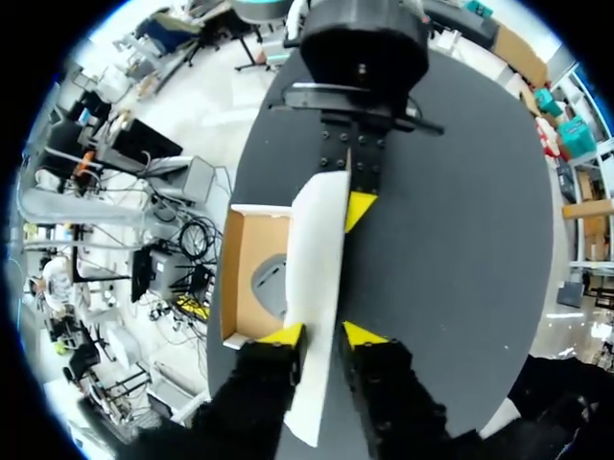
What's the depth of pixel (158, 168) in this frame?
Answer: 810 mm
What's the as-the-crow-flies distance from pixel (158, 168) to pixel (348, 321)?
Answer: 1242 mm
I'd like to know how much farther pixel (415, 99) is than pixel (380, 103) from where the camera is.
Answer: 159 mm
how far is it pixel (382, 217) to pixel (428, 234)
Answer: 74 mm
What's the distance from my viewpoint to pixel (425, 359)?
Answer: 253 mm
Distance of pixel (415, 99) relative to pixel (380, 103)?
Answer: 273 mm
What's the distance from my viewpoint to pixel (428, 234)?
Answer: 261 mm
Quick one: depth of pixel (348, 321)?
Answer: 268 mm
